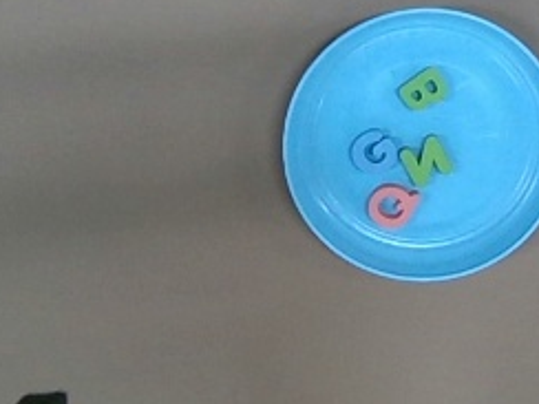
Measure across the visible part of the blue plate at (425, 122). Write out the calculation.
Real size ≈ 19.3 cm
Edges: (425, 9), (425, 279)
Size in the image = 279 - 9 = 270 px
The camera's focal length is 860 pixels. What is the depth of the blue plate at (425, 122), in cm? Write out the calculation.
Depth = focal length · real size / size in the image = 860 · 19.3 / 270 = 61.5 cm
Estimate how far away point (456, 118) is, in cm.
60.8
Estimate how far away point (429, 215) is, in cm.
62.1
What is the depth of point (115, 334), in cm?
64.3
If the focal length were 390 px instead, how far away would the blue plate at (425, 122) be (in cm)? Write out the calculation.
Depth = focal length · real size / size in the image = 390 · 19.3 / 270 = 27.9 cm
